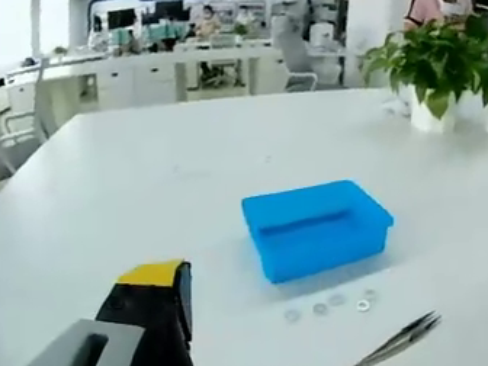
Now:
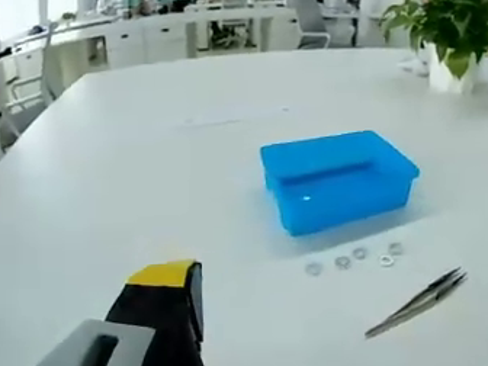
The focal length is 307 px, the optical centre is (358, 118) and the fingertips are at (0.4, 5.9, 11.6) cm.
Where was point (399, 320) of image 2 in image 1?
[374, 361]
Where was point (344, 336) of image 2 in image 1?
out of view
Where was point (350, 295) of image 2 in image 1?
[327, 340]
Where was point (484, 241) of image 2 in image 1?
[456, 284]
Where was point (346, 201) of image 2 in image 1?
[322, 251]
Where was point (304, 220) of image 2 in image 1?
[284, 268]
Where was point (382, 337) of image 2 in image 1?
out of view
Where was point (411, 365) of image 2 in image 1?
out of view
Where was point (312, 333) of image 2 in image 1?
out of view
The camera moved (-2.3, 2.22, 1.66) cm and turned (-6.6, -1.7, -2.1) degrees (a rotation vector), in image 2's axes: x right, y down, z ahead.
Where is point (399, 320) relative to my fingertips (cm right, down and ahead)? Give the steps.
Match in image 1: (374, 361)
Lens distortion: too large to triangulate
Depth ≈ 22.7 cm
Right of the camera ≈ 3.6 cm
Down from the camera ≈ 17.8 cm
From the fingertips = (right, down, depth) - fingertips = (3.6, 17.8, 22.7) - (0.4, 5.9, 11.6) = (3.2, 11.9, 11.1) cm
Between the fingers? no
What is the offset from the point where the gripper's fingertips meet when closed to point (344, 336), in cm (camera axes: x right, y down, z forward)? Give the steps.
Match in image 1: out of view, so can't triangulate
Depth ≈ 21.1 cm
Right of the camera ≈ -1.1 cm
Down from the camera ≈ 18.3 cm
From the fingertips = (right, down, depth) - fingertips = (-1.1, 18.3, 21.1) - (0.4, 5.9, 11.6) = (-1.5, 12.4, 9.5) cm
Between the fingers? no
